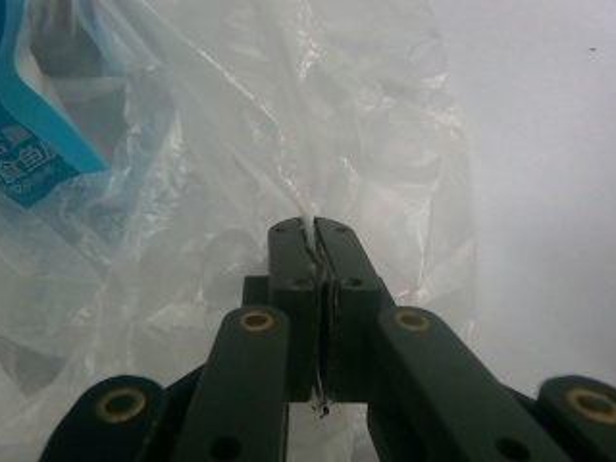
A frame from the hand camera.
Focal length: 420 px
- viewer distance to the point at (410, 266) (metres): 0.097
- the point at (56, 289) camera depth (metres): 0.088
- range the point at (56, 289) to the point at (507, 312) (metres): 0.111
